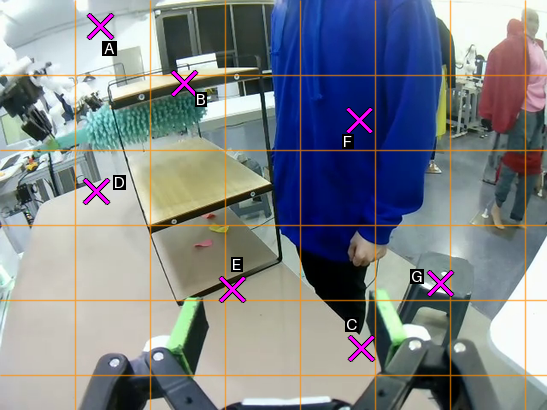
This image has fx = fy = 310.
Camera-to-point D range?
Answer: 96.5 centimetres
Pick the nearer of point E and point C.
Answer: Point C
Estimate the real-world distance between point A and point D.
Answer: 565.5 centimetres
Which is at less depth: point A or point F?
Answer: Point F
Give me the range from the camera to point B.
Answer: 35.4 centimetres
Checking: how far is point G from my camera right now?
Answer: 103.3 centimetres
